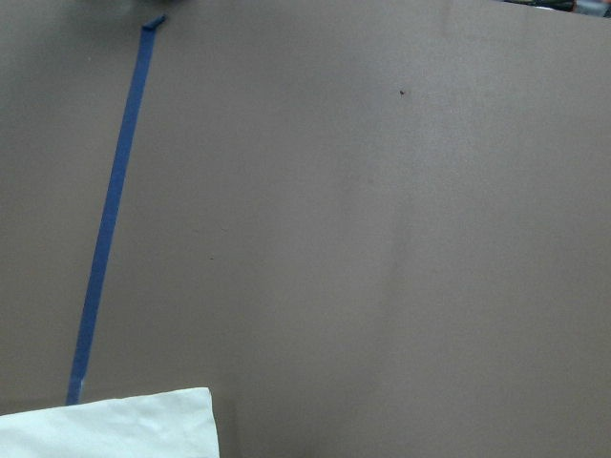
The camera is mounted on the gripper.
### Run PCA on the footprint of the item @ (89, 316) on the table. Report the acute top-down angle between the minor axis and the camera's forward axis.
approximately 80°

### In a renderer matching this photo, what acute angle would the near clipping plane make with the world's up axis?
approximately 83°

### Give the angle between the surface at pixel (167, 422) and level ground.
approximately 8°

